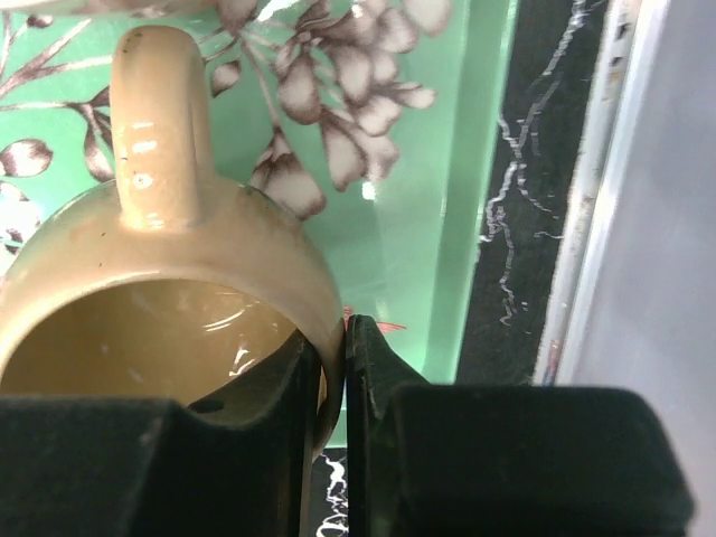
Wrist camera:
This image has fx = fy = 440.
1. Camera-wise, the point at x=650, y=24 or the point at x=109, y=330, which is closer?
Going with the point at x=109, y=330.
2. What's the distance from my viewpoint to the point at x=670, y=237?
Approximately 0.19 m.
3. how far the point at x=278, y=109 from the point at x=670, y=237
Around 0.18 m, point to point.
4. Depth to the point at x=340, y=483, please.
I'd say 0.28 m.
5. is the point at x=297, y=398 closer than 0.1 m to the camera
Yes
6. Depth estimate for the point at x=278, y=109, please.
The depth is 0.17 m.
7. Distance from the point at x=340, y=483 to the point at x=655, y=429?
Close to 0.28 m.
